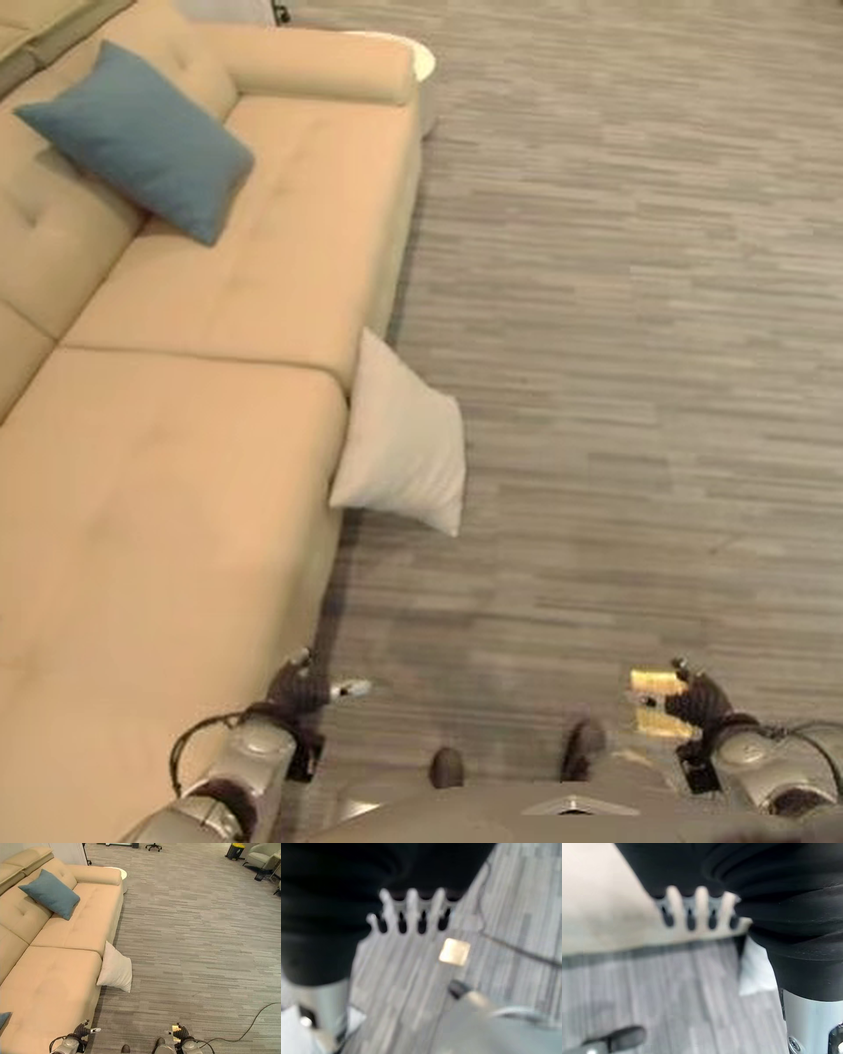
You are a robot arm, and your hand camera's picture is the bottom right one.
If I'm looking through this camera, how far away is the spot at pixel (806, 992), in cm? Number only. 8.9
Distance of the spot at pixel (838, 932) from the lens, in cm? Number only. 6.5
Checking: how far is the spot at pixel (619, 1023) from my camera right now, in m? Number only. 0.561
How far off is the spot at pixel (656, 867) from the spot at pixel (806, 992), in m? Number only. 0.120
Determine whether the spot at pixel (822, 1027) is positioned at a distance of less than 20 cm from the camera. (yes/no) Yes.
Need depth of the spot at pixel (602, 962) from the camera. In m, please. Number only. 0.605
